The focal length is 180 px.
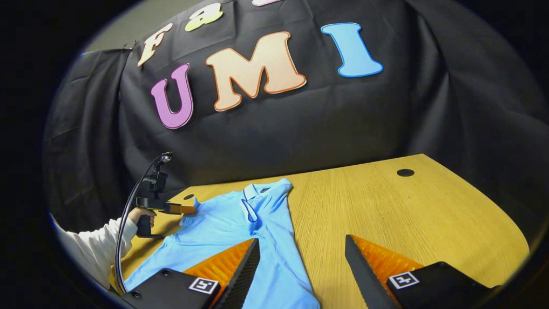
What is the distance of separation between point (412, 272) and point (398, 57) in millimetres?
707

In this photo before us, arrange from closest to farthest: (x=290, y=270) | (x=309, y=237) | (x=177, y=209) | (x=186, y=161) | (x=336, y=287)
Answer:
(x=336, y=287)
(x=290, y=270)
(x=309, y=237)
(x=177, y=209)
(x=186, y=161)

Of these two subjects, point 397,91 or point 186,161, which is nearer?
point 397,91

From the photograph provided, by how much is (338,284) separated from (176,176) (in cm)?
89.2

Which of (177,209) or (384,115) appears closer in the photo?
(177,209)

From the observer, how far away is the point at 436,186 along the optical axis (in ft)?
0.891

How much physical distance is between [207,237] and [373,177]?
19.08 inches

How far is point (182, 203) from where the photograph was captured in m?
0.633

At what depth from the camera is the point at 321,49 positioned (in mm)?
495

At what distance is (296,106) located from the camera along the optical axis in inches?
22.66

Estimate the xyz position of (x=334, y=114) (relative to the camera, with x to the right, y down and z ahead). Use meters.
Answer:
(0.198, -0.158, 0.548)

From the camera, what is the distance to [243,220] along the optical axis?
0.402 meters

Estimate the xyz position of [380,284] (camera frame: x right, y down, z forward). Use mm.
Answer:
(53, 79, 53)

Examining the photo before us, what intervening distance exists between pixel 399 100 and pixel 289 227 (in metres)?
0.583

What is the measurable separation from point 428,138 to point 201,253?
83.5 centimetres

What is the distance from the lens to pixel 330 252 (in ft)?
0.748

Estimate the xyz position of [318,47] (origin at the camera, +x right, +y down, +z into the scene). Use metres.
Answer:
(0.136, -0.439, 0.497)

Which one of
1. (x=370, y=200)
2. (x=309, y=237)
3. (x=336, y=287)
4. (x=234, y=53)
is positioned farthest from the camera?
(x=234, y=53)

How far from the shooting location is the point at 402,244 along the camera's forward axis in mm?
178

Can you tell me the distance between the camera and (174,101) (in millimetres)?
657

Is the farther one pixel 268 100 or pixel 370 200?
pixel 268 100

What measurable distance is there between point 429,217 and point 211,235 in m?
0.473

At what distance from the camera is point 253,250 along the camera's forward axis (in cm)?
12.0
